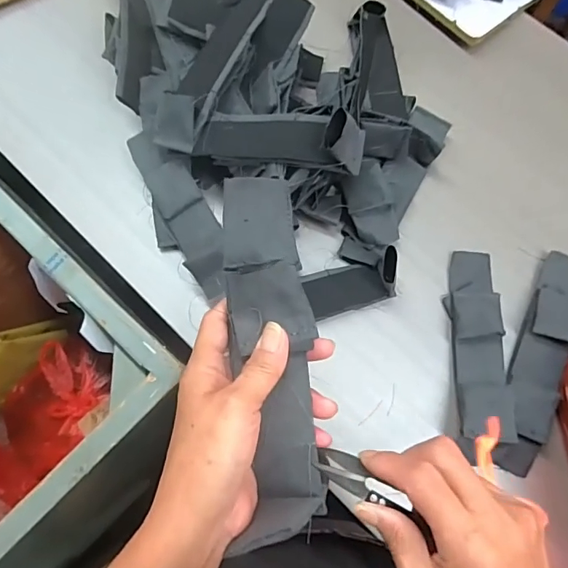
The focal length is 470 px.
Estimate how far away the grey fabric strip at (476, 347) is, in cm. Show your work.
Endpoints: (477, 252), (501, 442)
Real size ≈ 19.0 cm
Size in the image = √((501 - 477)² + (442 - 252)²) = 192 px
Distance = focal length · real size / size in the image = 470 · 19.0 / 192 = 46.5 cm
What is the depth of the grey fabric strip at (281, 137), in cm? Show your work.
Endpoints: (206, 126), (364, 143)
Real size ≈ 15.0 cm
Size in the image = √((364 - 206)² + (143 - 126)²) = 159 px
Distance = focal length · real size / size in the image = 470 · 15.0 / 159 = 44.3 cm
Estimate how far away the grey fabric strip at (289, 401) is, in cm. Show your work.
Endpoints: (272, 178), (275, 542)
Real size ≈ 20.9 cm
Size in the image = √((275 - 272)² + (542 - 178)²) = 364 px
Distance = focal length · real size / size in the image = 470 · 20.9 / 364 = 27.0 cm
